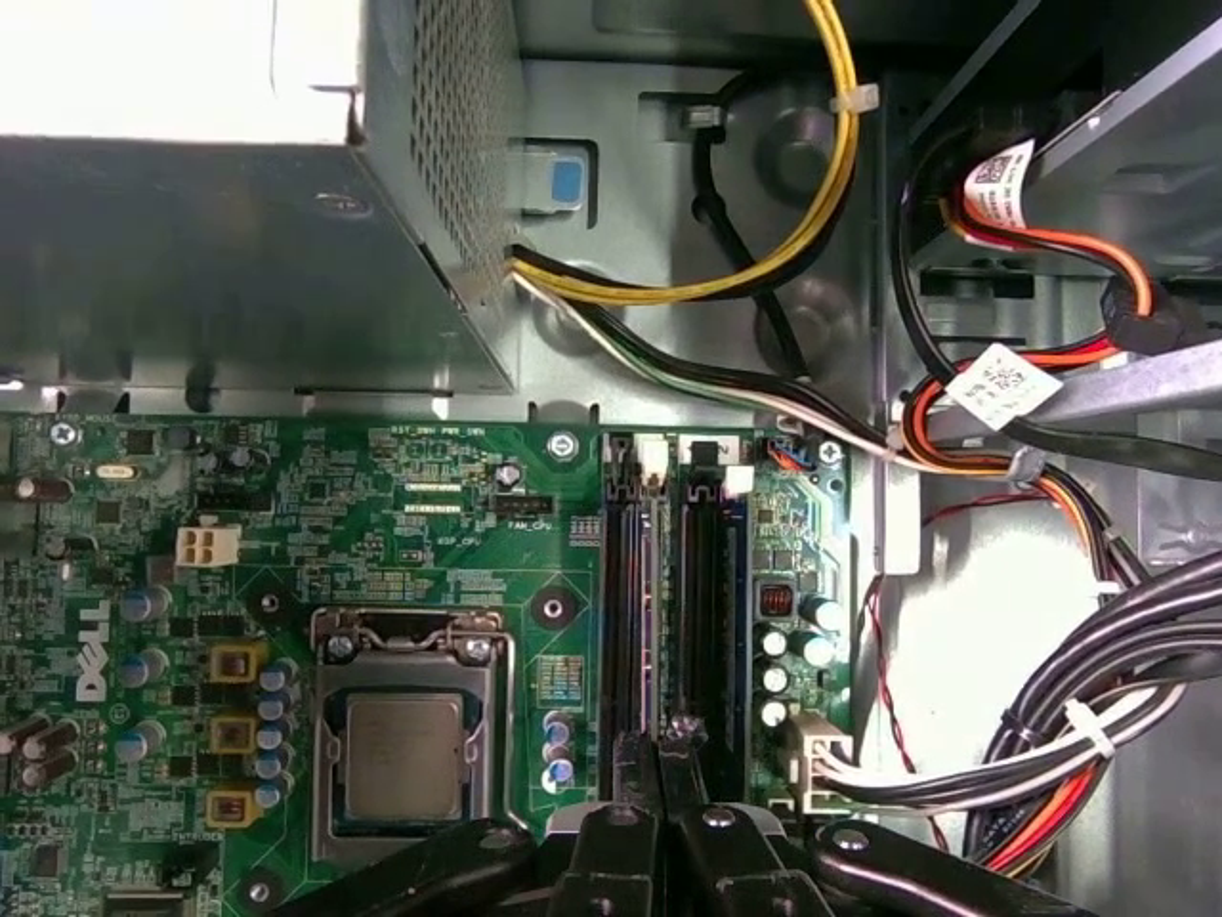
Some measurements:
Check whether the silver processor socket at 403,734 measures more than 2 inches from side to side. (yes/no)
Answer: No
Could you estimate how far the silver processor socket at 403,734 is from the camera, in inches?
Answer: 7.7
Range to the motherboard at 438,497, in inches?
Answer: 8.0
